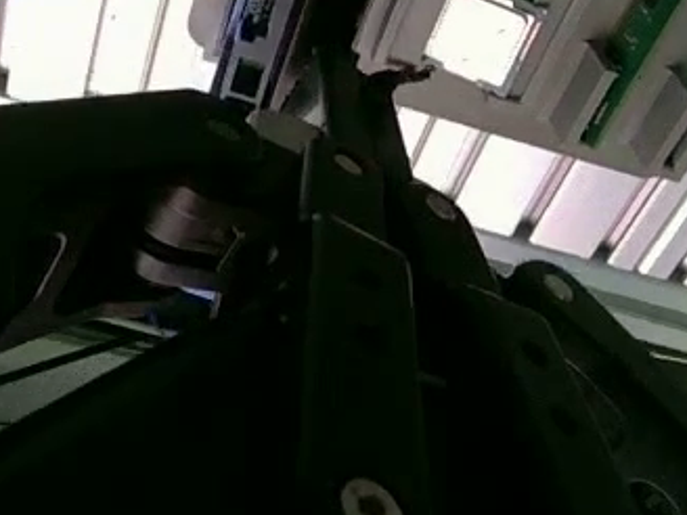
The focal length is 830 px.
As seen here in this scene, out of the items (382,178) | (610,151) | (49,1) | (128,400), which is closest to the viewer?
(128,400)

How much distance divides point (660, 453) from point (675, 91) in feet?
0.794

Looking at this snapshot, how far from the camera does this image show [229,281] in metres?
0.110

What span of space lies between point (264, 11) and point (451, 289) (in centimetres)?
7.6

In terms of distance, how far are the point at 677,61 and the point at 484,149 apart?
0.081m

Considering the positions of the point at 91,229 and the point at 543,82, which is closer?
the point at 91,229

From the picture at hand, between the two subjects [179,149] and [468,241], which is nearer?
[179,149]

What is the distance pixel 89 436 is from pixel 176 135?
0.154 ft

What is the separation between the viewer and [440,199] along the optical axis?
0.131 m

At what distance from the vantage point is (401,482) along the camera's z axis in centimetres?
7.1

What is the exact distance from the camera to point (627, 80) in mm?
296

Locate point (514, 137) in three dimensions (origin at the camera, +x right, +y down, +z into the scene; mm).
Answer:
(69, -49, 340)

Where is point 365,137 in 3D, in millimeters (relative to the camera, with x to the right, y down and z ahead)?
(3, -20, 136)

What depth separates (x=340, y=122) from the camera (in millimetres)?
137

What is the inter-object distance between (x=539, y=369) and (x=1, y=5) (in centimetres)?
28.6

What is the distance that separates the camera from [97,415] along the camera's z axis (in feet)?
0.234

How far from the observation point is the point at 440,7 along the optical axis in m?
0.296

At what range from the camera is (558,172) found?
0.361 metres

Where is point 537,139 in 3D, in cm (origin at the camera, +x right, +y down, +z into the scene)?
(7.8, -4.9, 34.1)

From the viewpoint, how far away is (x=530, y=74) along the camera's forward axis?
31.3 cm

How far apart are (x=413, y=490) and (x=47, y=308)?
1.97 inches

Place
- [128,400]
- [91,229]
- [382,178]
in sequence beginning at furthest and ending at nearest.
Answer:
1. [382,178]
2. [91,229]
3. [128,400]

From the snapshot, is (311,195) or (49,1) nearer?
(311,195)
